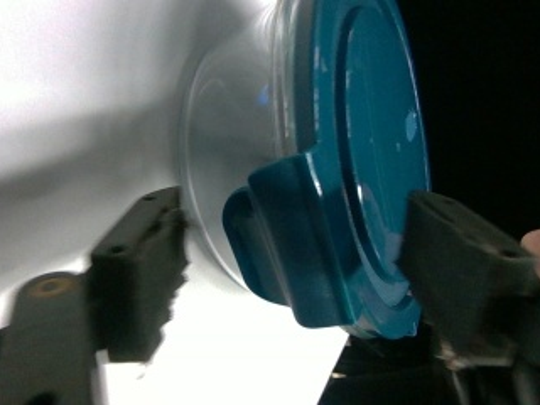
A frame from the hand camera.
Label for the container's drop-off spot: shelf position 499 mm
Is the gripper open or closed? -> The gripper is open, with its fingers apart on either side of the container.
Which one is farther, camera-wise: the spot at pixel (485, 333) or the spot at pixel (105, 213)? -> spot at pixel (105, 213)
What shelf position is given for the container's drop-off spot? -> The shelf position given is 499 mm.
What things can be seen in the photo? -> A clear container with a teal lid, dark gripper fingers and a white surface are in view.
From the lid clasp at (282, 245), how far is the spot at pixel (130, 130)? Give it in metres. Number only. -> 0.074
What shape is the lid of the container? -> Round
